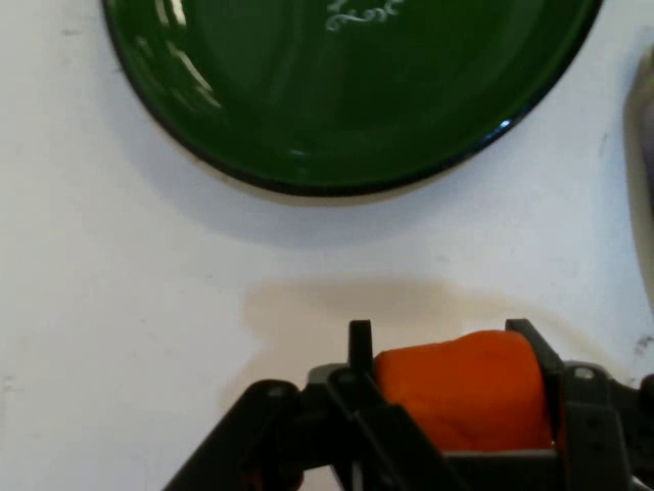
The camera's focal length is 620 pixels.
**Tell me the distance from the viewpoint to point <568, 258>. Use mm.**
about 268 millimeters

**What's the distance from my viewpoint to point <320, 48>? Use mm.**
about 290 millimeters

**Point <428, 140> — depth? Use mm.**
about 268 millimeters

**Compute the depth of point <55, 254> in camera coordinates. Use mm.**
about 313 millimeters

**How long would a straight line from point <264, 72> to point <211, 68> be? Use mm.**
about 25 millimeters

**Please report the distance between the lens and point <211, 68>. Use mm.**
about 293 millimeters

